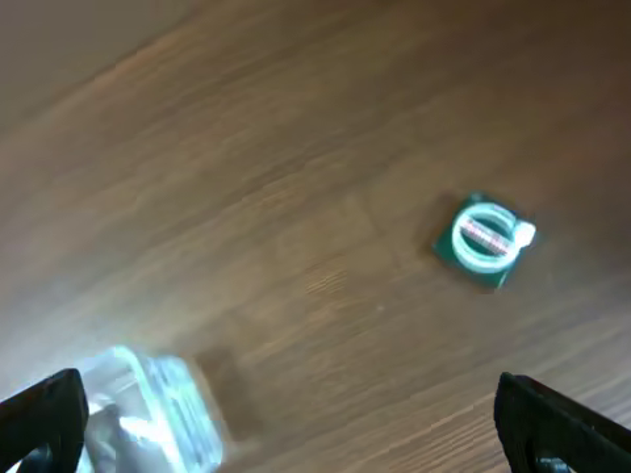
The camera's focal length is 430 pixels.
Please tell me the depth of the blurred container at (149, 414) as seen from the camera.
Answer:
338 millimeters
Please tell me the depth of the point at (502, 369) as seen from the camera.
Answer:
372 millimeters
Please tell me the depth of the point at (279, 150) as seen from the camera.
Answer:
446 millimeters
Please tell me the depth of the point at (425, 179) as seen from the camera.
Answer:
419 millimeters
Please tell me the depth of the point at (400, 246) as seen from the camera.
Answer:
408 millimeters
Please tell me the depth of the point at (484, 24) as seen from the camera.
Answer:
448 millimeters
